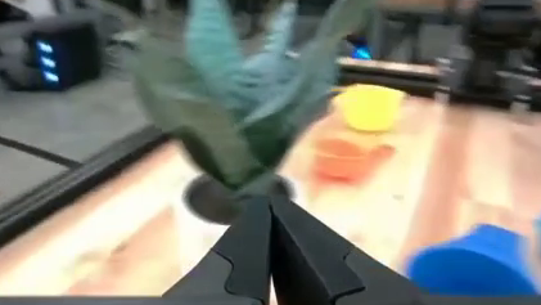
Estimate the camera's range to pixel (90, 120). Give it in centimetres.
Close to 263.6 cm.
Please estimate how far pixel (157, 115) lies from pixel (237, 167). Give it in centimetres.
Estimated: 6.7 cm.
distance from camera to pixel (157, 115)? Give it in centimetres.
Roughly 23.3 cm from the viewpoint.
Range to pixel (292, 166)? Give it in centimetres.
50.2 cm from the camera.
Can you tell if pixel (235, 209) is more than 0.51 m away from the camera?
No
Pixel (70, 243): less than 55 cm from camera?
Yes
